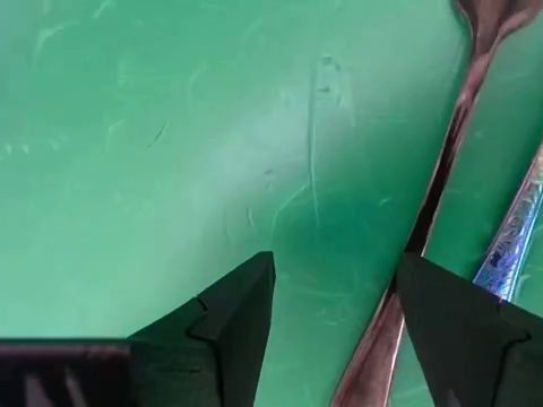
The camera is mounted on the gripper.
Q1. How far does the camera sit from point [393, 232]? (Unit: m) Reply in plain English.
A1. Point [393, 232] lies at roughly 0.117 metres from the camera.

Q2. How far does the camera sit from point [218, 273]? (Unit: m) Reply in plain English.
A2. Point [218, 273] lies at roughly 0.137 metres from the camera.

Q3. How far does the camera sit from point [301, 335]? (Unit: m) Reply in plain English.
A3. Point [301, 335] lies at roughly 0.131 metres from the camera.

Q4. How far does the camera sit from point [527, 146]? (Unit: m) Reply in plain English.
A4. Point [527, 146] lies at roughly 0.102 metres from the camera.

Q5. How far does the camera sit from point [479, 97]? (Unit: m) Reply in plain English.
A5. Point [479, 97] lies at roughly 0.104 metres from the camera.

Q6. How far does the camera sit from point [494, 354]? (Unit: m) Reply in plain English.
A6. Point [494, 354] lies at roughly 0.058 metres from the camera.

